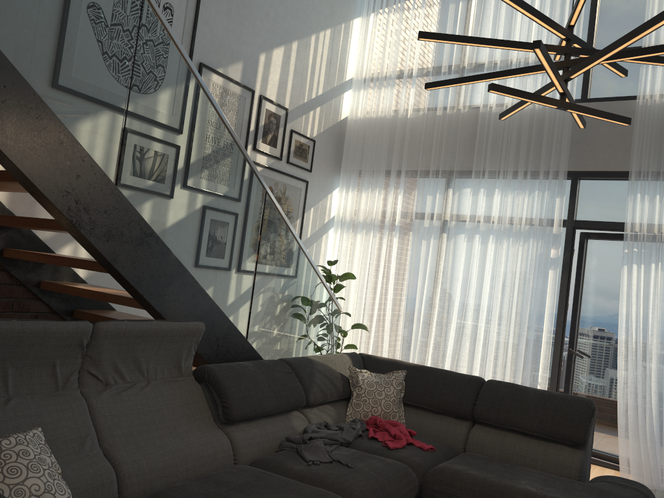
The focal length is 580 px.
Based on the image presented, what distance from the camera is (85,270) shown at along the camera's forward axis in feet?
12.5

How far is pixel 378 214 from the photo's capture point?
19.2 feet

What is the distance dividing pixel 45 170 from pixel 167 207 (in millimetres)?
677

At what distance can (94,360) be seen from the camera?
7.87ft

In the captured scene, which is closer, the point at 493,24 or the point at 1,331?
the point at 1,331

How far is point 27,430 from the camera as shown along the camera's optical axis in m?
2.06

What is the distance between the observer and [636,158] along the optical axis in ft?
15.3

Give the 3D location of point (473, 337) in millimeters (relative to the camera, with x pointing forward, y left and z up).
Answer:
(5212, -1278, -802)

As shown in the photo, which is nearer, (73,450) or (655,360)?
(73,450)

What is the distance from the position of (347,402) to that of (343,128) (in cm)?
348

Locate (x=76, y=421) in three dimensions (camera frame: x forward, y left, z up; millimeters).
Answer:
(2224, 987, -666)

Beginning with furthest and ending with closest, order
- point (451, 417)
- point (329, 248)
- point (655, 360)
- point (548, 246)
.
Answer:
point (329, 248) → point (548, 246) → point (655, 360) → point (451, 417)

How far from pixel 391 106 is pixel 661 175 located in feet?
8.43

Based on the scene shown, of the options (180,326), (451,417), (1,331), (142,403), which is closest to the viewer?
(1,331)

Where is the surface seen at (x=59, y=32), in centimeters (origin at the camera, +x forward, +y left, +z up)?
(233, 110, 87)

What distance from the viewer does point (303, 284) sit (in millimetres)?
3902

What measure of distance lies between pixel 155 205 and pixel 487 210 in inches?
133

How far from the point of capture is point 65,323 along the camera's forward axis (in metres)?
2.24

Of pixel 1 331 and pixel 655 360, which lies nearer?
pixel 1 331

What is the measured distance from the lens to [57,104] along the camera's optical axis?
2.34 meters

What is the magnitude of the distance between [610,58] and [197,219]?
2041 millimetres

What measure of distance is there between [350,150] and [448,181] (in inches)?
44.4

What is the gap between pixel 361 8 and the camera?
6.33 meters
